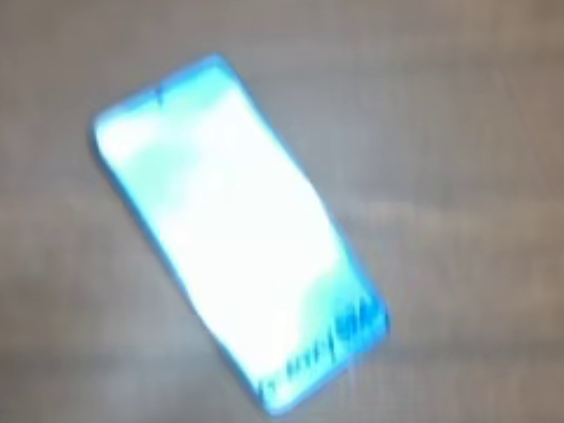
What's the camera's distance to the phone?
36.4 centimeters.
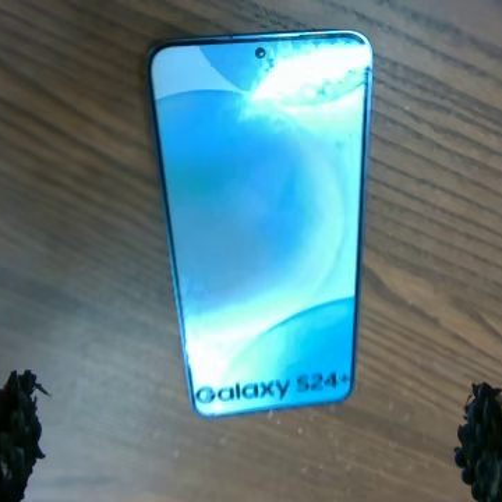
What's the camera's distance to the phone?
15.5 centimeters.
